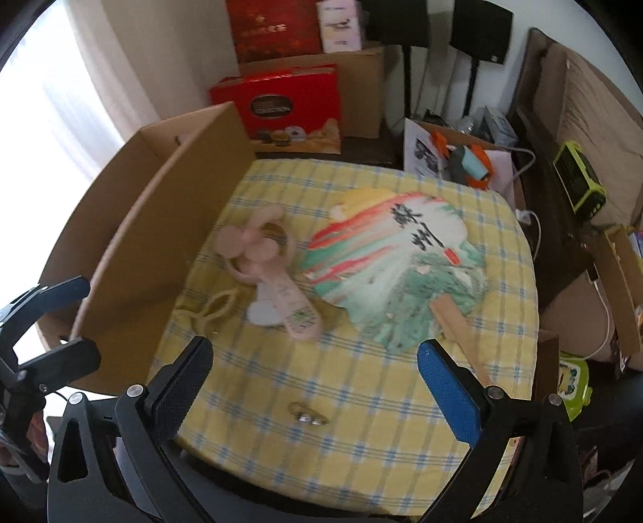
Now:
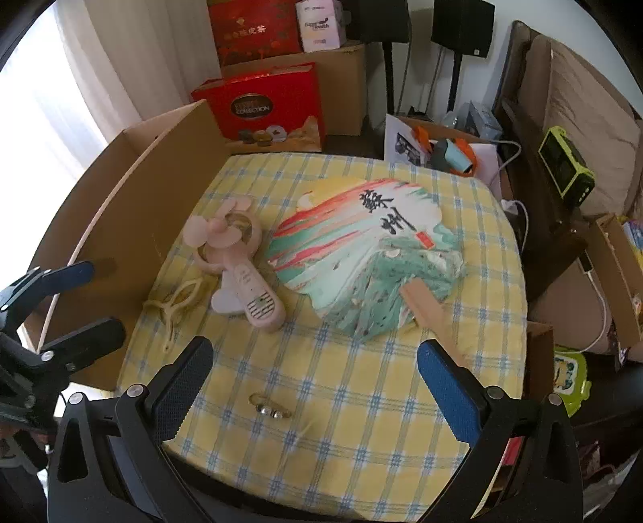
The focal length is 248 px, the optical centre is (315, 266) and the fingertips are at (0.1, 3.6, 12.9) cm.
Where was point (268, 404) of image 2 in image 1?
[306, 412]
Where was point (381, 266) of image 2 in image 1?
[412, 282]
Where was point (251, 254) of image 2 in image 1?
[287, 266]
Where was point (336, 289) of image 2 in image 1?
[372, 303]
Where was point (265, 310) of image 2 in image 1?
[305, 323]
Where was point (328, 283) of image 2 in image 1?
[364, 297]
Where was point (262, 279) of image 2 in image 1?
[301, 292]
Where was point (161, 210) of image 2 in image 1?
[190, 217]
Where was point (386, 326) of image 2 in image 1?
[417, 339]
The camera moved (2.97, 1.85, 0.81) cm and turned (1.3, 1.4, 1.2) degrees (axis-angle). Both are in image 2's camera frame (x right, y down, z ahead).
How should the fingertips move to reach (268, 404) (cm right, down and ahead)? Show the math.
Same point in image 1: (306, 412)
Lens distortion: too large to triangulate
Estimated depth ≈ 18.1 cm
Right of the camera ≈ -3.9 cm
Down from the camera ≈ 11.4 cm
From the fingertips = (right, down, depth) - fingertips = (-3.9, 11.4, 18.1) - (0.1, 3.6, 12.9) = (-4.0, 7.8, 5.2) cm
Between the fingers? no
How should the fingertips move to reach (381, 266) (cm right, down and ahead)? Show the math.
Same point in image 1: (412, 282)
Lens distortion: too large to triangulate
Estimated depth ≈ 22.3 cm
Right of the camera ≈ 6.1 cm
Down from the camera ≈ 0.0 cm
From the fingertips = (right, down, depth) - fingertips = (6.1, 0.0, 22.3) - (0.1, 3.6, 12.9) = (6.0, -3.6, 9.4) cm
Between the fingers? no
